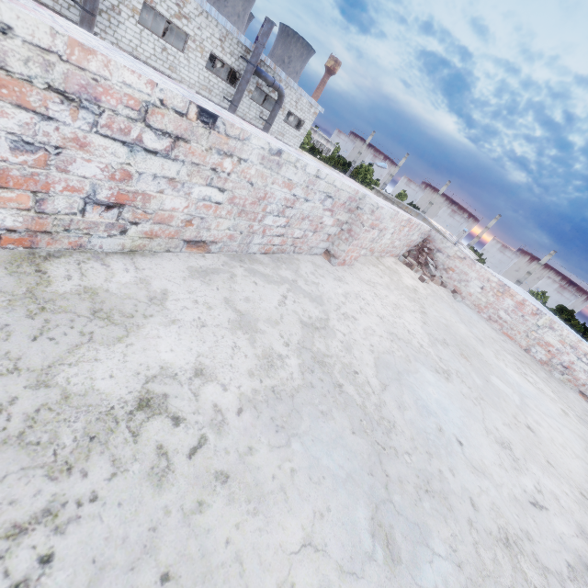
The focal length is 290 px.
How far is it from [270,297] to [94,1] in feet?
64.4

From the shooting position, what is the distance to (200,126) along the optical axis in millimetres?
1334

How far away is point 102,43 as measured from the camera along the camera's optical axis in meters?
1.09

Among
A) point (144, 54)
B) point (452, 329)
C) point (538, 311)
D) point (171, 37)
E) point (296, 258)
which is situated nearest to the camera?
point (296, 258)

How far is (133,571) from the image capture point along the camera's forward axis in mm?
692

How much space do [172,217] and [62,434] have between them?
1.11 m

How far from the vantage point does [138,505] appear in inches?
31.0

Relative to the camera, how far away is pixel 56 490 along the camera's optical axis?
2.38 feet

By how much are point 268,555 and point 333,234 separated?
2756 mm

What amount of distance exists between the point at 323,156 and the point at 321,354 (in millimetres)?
85582

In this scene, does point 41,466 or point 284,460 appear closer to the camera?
point 41,466

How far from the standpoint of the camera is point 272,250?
99.9 inches

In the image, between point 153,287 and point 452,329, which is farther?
point 452,329

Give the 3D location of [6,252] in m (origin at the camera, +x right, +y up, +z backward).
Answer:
(-1.12, 0.16, -1.15)

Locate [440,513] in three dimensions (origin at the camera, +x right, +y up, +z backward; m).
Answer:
(0.68, -1.02, -1.37)

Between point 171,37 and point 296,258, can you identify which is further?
point 171,37

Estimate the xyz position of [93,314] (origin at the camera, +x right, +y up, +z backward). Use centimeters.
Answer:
(-79, -8, -115)

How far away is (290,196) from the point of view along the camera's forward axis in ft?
7.10

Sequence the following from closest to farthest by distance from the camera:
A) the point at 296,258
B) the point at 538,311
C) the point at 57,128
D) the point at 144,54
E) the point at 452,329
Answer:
1. the point at 57,128
2. the point at 296,258
3. the point at 452,329
4. the point at 538,311
5. the point at 144,54

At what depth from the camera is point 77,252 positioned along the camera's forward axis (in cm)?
135

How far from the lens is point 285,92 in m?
25.0

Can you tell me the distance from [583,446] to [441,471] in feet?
10.4

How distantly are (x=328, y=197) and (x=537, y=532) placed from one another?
2.60 metres
